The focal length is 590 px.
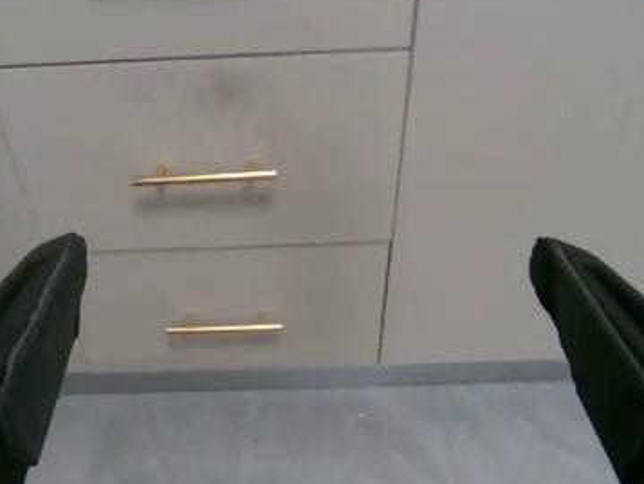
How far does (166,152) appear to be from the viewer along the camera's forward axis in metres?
0.606

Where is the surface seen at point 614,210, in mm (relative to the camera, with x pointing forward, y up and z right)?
(701, 35, 327)

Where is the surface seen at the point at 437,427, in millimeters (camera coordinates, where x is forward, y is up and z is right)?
(826, -257, 157)

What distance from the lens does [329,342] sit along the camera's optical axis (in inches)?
31.80

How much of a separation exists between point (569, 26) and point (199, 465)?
65.8 centimetres

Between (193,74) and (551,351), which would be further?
(551,351)

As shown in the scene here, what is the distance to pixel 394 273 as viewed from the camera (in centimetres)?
73.7

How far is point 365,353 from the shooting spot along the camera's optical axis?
83.0 cm

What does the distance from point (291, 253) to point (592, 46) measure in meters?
0.367

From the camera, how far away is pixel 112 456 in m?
0.773

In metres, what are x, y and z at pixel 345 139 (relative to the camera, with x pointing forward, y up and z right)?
(0.616, 0.103, 0.022)

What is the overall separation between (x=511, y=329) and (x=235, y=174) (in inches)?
17.30

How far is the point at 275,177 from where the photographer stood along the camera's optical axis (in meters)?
0.624

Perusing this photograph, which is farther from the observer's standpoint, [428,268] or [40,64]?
[428,268]

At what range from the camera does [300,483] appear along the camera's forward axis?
75.5 centimetres

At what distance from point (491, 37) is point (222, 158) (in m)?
0.280

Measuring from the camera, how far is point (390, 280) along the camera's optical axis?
0.743 m

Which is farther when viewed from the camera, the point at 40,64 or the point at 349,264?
the point at 349,264

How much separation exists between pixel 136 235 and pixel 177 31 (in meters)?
0.242

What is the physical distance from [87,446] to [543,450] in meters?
0.619

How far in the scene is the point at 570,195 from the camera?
0.683m
